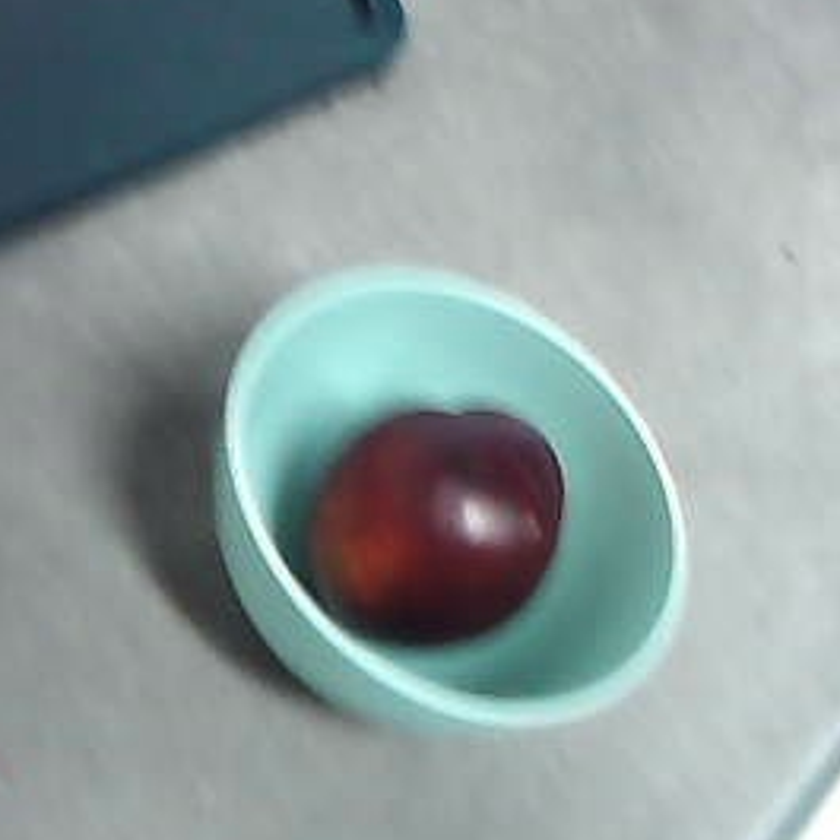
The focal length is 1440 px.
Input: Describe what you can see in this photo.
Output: A shiny, dark red plum-like fruit sits inside a light teal bowl on a grey surface. Part of a dark blue object shows in the top left corner. The picture is a little blurry.
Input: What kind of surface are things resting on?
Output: A mottled grey surface
Input: Quick one: is the dark maroon plum at (435, 524) under 0.03m wide?
Output: no
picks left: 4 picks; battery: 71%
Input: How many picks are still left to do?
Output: 4 picks
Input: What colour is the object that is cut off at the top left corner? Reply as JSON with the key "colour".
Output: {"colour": "dark blue"}
